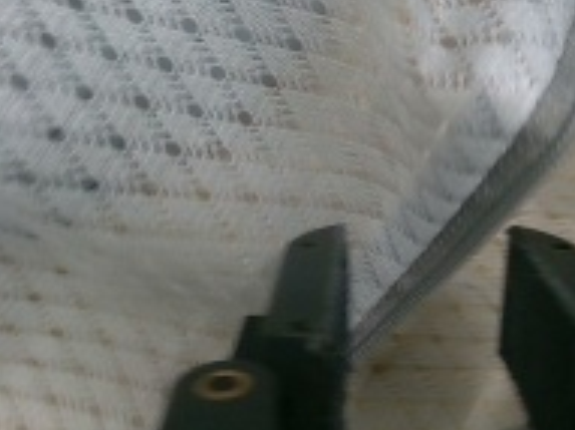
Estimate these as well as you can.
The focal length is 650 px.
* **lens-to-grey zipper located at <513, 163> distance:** 10.6 centimetres
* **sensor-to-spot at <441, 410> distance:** 10.7 centimetres
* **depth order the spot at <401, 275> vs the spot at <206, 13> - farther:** the spot at <206, 13>
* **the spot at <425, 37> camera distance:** 13.7 centimetres
